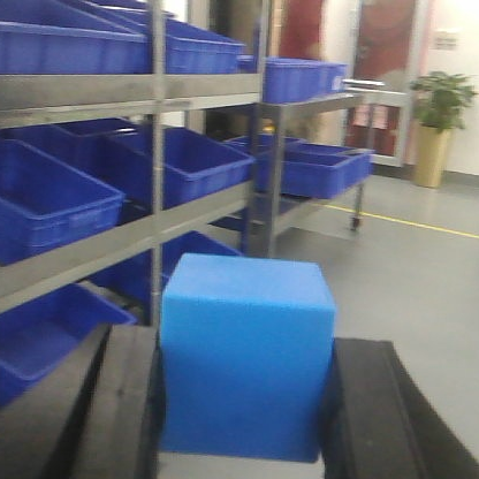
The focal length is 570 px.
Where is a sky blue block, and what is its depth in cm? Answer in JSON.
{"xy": [248, 322], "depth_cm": 10.6}
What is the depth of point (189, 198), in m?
1.892
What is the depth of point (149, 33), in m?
1.499
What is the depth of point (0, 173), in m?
1.696
